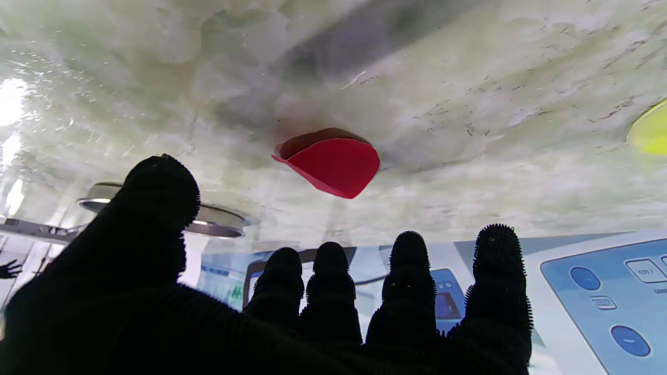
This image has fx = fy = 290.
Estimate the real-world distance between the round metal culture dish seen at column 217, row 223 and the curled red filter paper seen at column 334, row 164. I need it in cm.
22.9
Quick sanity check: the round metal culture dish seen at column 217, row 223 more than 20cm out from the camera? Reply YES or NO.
YES.
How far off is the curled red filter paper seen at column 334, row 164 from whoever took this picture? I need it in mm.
192
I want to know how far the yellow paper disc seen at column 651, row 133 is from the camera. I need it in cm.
14.3
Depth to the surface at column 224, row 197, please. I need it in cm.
32.2
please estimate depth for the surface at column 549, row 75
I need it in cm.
11.7
